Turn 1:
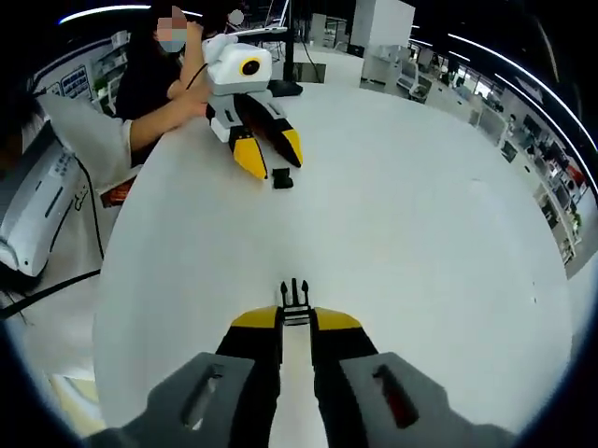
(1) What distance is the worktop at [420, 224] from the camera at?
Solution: Somewhere near 19.0 cm.
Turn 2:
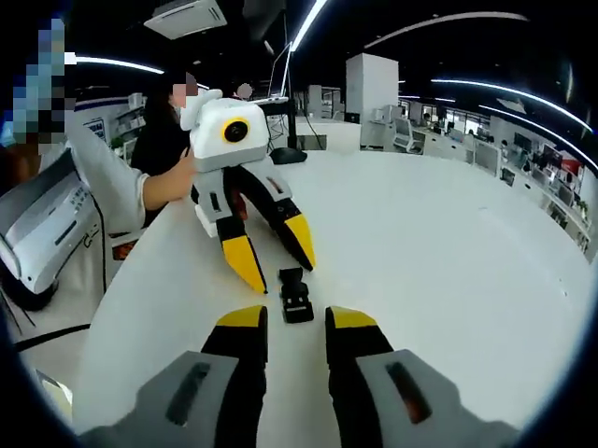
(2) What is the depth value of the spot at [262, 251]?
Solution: That's 19.2 cm.
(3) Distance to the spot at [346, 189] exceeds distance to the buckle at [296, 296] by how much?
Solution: I'd say 18.4 cm.
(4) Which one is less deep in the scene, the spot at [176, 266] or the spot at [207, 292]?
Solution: The spot at [207, 292].
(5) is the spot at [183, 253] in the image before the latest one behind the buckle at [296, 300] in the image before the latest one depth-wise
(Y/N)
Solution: Y
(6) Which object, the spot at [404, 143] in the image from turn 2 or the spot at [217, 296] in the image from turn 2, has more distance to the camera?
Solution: Looks like the spot at [404, 143] in the image from turn 2.
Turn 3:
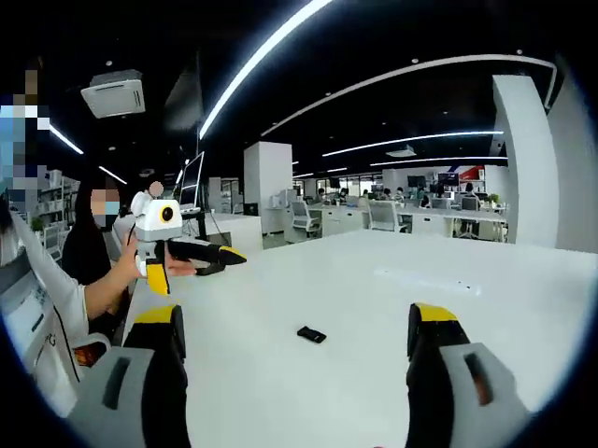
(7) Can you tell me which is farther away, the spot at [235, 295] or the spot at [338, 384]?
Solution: The spot at [235, 295] is the farther one.
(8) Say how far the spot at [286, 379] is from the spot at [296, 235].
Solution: It's about 340.3 cm.
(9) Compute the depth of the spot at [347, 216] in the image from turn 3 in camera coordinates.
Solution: It's 279.4 cm away.
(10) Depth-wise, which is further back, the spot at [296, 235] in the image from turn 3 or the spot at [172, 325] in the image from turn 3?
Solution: It would be the spot at [296, 235] in the image from turn 3.
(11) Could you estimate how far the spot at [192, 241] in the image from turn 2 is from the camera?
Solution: 20.7 cm from the camera.
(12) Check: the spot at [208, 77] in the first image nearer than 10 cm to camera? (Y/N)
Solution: N
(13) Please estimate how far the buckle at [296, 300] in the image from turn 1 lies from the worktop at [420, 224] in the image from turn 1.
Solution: I get 16.1 cm.
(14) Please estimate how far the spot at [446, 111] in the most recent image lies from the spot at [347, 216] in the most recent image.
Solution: roughly 308.2 cm
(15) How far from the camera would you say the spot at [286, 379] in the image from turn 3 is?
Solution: 16.6 cm, roughly.
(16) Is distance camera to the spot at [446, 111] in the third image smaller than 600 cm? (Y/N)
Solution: Y
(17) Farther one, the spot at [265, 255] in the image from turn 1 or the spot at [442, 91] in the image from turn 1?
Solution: The spot at [442, 91] in the image from turn 1 is the farther one.
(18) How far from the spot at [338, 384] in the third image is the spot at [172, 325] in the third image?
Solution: Estimated: 18.1 cm.
